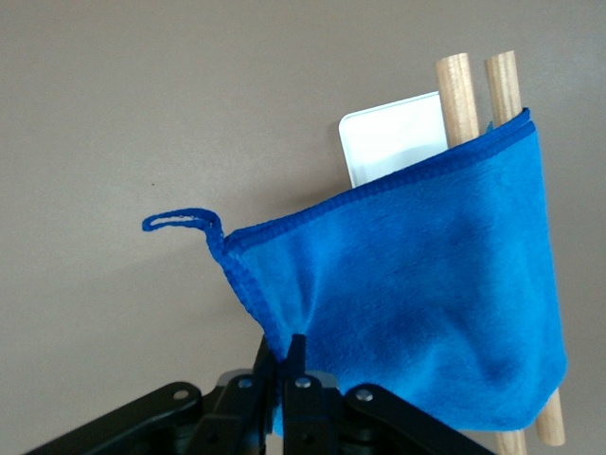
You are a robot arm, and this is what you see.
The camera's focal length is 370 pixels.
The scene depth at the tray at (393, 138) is 29.8 cm.
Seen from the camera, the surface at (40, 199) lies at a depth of 29.6 cm.
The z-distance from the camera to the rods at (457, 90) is 16.8 cm.
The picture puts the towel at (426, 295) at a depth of 16.9 cm.
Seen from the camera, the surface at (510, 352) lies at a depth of 16.8 cm.
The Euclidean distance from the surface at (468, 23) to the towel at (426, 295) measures 25.1 cm.
